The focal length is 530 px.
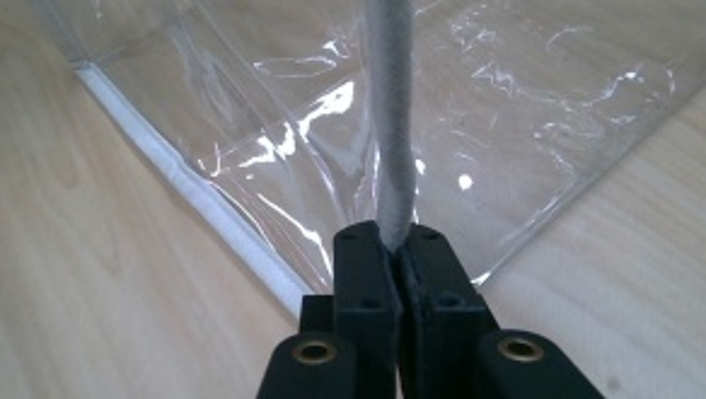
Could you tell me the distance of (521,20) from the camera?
24.3cm

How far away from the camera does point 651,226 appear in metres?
0.185

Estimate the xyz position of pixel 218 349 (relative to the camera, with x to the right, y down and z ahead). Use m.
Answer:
(-0.046, 0.051, 0.175)

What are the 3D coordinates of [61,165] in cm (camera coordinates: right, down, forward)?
(-12.5, -1.5, 22.3)

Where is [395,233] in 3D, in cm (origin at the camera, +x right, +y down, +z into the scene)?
(0.8, 0.7, 10.2)

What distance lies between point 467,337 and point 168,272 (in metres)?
0.145

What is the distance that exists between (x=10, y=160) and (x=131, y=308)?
0.099 metres

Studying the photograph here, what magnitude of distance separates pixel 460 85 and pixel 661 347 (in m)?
0.123

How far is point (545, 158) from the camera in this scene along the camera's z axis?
0.667 feet

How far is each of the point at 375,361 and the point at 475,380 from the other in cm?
1.4

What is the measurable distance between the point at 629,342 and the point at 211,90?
0.192 meters

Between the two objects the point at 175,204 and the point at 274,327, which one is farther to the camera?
the point at 175,204

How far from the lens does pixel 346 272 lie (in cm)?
8.9

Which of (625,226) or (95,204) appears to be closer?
(625,226)

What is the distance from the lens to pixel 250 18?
260mm

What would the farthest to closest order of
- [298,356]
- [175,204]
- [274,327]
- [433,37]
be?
1. [433,37]
2. [175,204]
3. [274,327]
4. [298,356]

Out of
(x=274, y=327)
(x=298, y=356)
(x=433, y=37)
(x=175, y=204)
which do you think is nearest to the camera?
(x=298, y=356)

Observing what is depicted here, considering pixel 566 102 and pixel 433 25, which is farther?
pixel 433 25

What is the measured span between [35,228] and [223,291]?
0.287 feet

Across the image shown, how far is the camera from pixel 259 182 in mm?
208

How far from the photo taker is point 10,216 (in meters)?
0.211

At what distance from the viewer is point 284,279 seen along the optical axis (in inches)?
7.33

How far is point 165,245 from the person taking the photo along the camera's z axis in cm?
19.8
